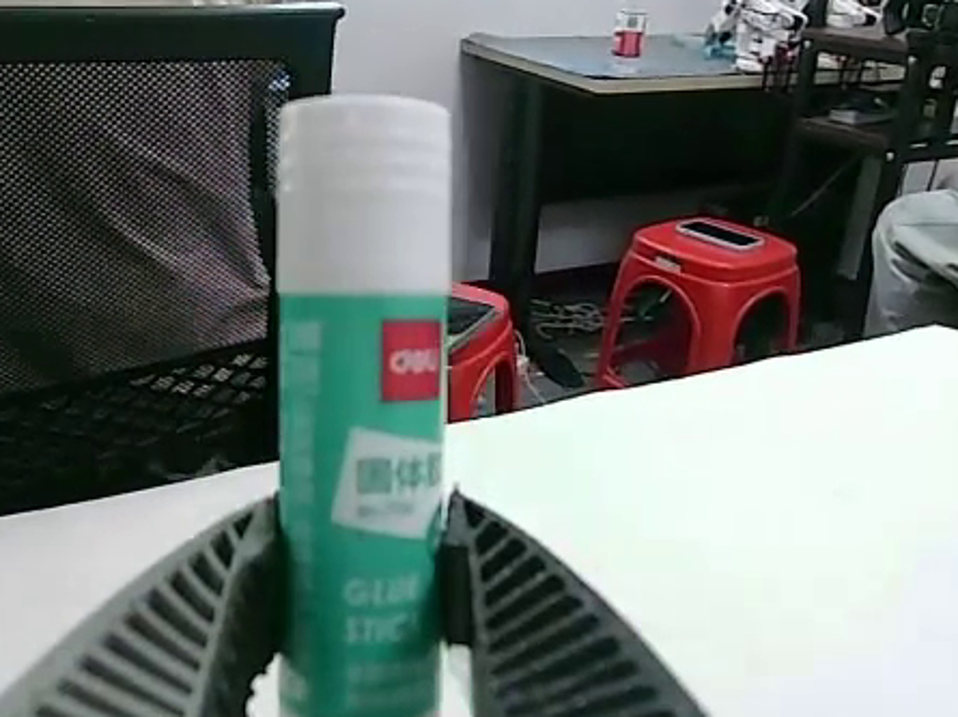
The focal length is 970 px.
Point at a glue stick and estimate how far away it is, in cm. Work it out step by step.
Location: (362, 255)
Edge pixels: (280, 465), (440, 465)
Span in pixels = 440 - 280 = 160 px
Actual span ≈ 2.0 cm
Distance from the camera = focal length · actual span / span in pixels = 970 · 2.0 / 160 = 12.1 cm
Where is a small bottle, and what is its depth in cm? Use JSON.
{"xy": [631, 24], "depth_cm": 204.9}
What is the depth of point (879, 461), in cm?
57.5
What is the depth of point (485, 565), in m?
0.114
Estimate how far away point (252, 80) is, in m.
0.725
